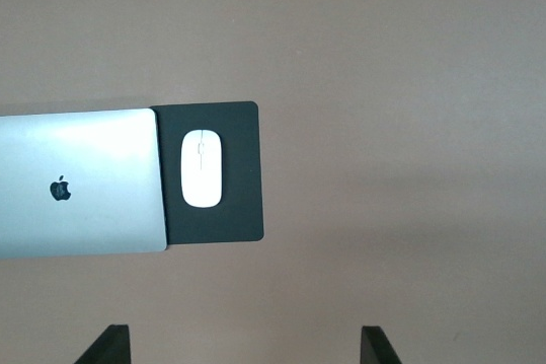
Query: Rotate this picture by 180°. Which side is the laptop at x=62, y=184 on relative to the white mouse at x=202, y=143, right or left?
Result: right
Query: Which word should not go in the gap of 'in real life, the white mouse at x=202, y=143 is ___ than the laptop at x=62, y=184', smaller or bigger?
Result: bigger
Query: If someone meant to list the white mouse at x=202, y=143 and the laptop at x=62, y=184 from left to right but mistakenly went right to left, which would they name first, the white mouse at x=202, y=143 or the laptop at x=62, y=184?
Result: the white mouse
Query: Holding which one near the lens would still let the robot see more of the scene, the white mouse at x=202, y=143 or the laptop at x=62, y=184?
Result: the white mouse
